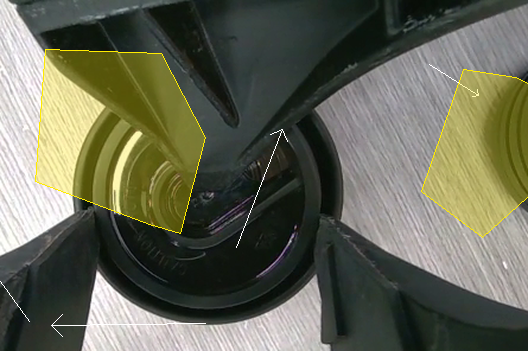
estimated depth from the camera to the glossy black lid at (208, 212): 14cm.
